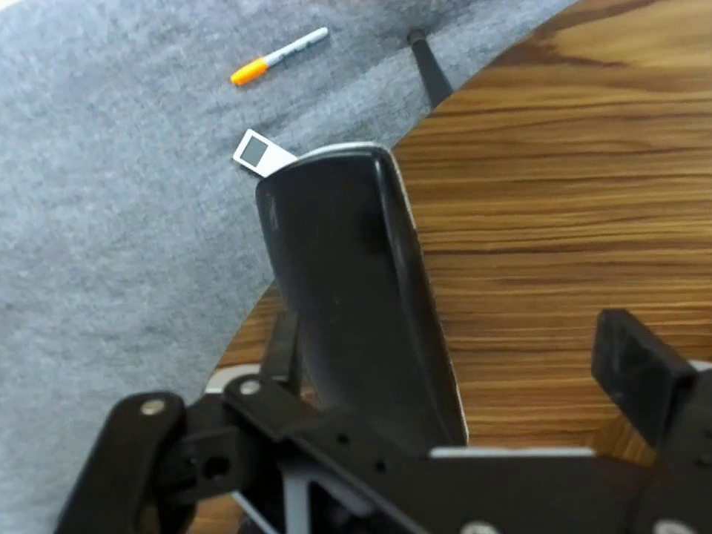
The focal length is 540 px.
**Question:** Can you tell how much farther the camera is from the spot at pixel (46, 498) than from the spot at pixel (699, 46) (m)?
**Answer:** 0.704

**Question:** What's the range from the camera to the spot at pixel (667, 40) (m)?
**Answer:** 0.221

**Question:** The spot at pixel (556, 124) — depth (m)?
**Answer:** 0.234

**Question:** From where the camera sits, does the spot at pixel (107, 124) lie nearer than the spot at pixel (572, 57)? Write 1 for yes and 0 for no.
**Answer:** 0

